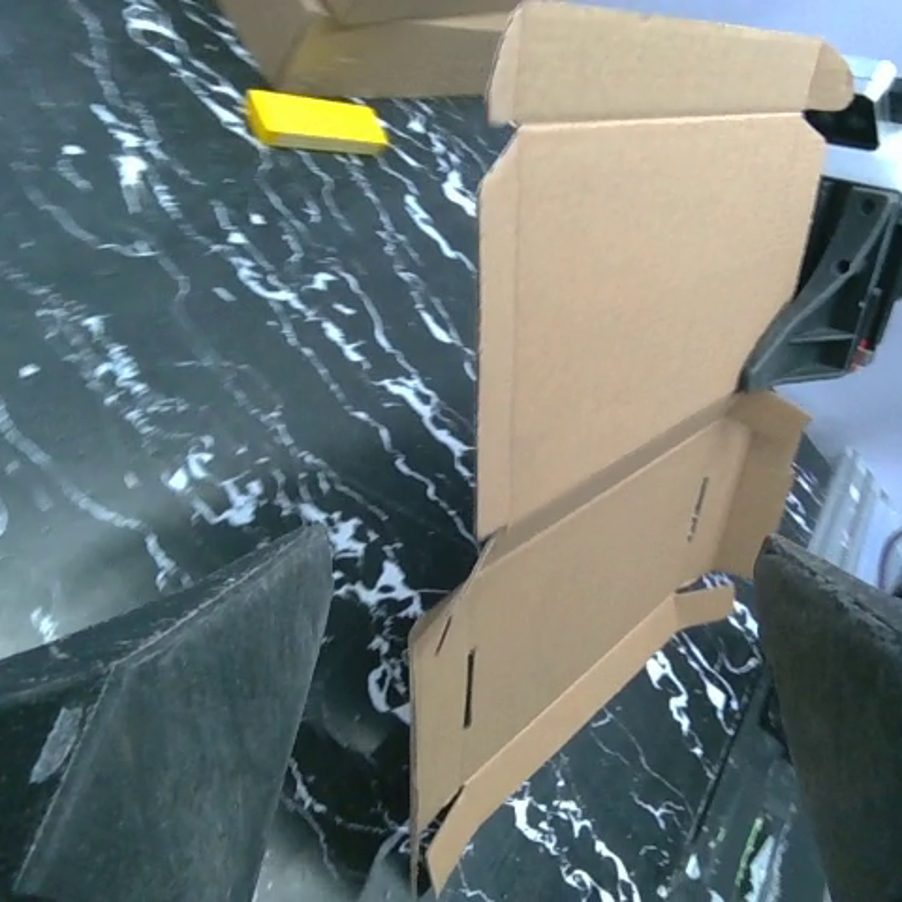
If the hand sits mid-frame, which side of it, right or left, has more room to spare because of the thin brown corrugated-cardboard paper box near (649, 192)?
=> left
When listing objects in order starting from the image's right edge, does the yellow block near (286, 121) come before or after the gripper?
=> after
